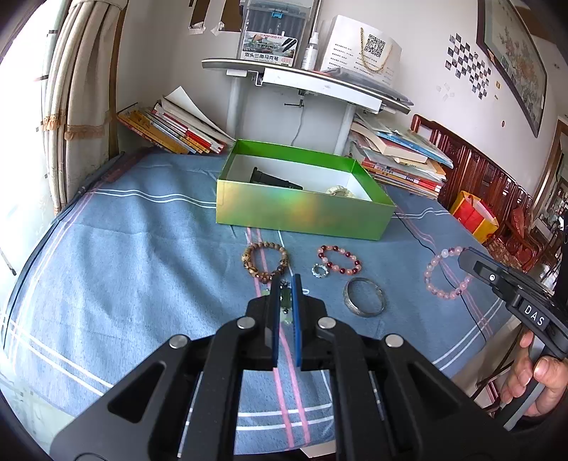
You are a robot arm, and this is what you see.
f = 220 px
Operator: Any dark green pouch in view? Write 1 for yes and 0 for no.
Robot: 0
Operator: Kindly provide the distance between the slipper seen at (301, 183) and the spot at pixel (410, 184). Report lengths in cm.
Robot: I don't see the slipper anywhere in the frame.
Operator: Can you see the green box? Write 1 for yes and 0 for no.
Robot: 1
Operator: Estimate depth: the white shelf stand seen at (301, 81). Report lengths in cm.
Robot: 33.0 cm
